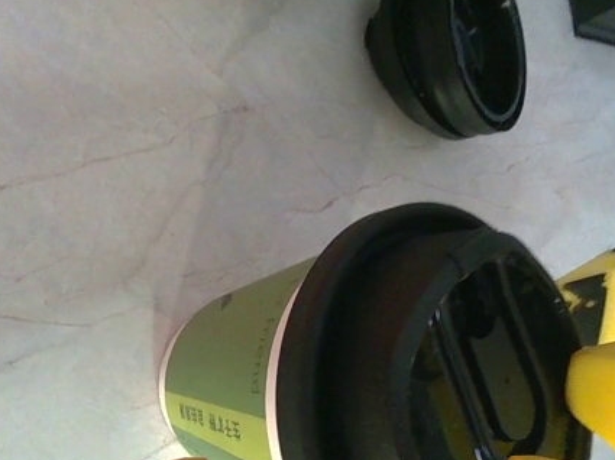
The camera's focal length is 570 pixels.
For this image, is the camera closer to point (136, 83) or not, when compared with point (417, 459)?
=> No
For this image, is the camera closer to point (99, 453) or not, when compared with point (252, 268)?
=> Yes
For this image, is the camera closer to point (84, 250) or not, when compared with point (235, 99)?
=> Yes
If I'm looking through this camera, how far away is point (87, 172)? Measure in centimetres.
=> ~20.2 centimeters
